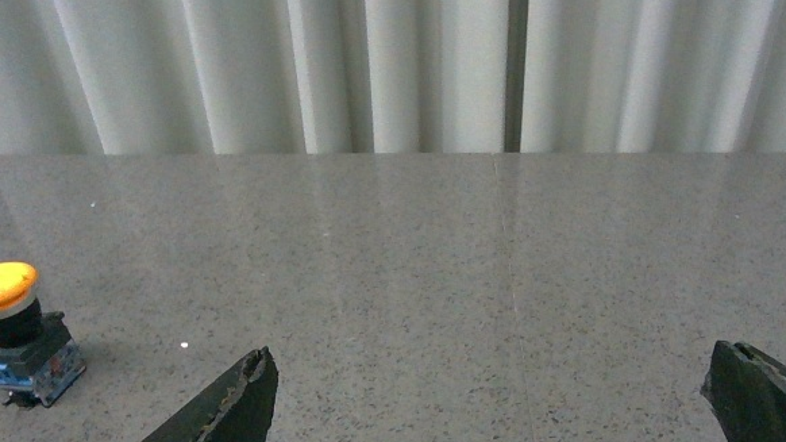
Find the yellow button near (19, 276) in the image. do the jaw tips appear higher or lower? lower
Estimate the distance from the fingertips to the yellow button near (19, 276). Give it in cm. 29.9
